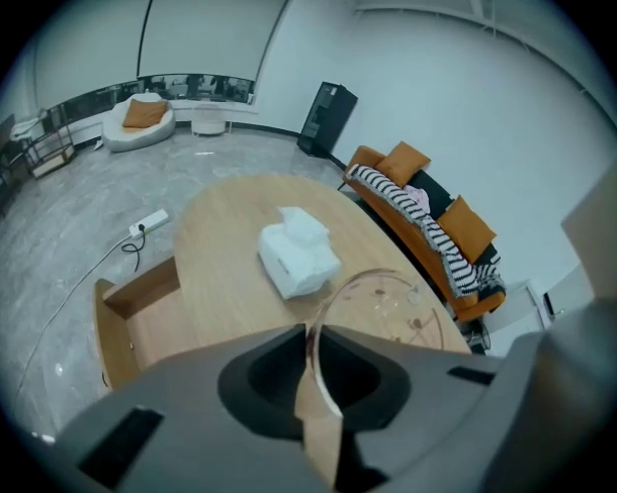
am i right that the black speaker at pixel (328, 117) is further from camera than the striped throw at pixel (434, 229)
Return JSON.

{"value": true}

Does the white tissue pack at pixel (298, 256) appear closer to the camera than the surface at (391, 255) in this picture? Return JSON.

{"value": true}

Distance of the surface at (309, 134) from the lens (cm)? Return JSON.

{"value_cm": 196.9}

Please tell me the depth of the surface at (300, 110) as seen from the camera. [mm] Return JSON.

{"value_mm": 2209}

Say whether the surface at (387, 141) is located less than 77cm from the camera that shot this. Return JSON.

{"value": false}

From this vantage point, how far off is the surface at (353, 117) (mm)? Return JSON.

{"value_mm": 1779}

